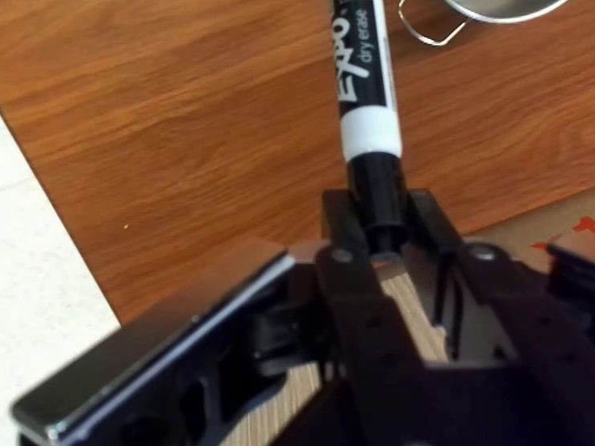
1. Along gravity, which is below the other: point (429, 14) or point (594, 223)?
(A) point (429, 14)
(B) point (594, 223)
A
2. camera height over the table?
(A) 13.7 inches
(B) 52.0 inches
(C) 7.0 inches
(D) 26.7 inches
A
